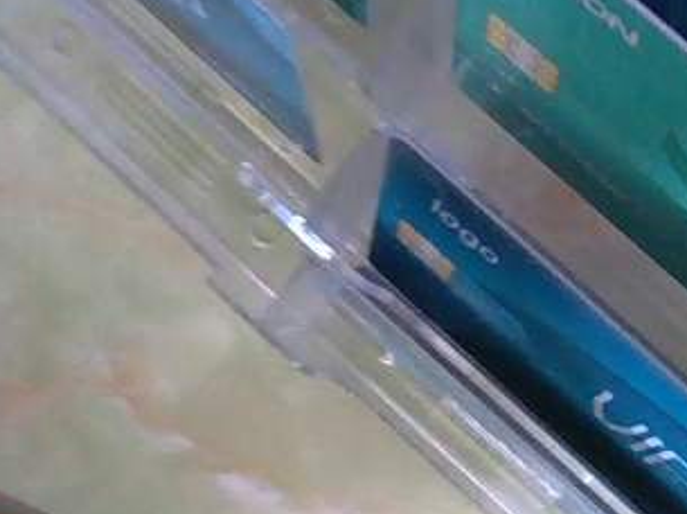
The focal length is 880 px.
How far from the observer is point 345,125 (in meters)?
0.184

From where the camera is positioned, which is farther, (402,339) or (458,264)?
(402,339)

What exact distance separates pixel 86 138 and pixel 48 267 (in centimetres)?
3.1

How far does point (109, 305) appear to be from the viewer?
8.15 inches

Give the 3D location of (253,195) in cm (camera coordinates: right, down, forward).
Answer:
(-1.9, -1.3, 19.4)

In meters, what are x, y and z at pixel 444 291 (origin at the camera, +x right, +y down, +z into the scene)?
(0.017, 0.006, 0.144)

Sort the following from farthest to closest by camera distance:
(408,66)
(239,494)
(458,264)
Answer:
(239,494), (408,66), (458,264)

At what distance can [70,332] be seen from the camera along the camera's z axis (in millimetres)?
210

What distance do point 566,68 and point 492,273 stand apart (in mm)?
35

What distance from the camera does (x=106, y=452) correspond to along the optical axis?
21.0cm

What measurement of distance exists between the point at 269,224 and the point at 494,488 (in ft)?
0.242

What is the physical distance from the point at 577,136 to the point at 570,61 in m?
0.015

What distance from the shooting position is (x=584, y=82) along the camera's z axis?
0.099 metres

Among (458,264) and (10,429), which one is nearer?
(458,264)

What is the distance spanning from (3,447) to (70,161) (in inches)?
2.71

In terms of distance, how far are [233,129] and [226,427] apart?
6.5 centimetres

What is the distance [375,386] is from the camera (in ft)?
0.618

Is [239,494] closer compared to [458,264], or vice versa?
[458,264]

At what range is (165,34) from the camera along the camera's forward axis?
0.652 feet

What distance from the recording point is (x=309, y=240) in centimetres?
19.1

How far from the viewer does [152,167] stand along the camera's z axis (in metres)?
0.201

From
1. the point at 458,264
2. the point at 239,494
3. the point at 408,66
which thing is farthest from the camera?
the point at 239,494

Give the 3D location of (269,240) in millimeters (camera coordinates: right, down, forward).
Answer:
(-15, -4, 194)
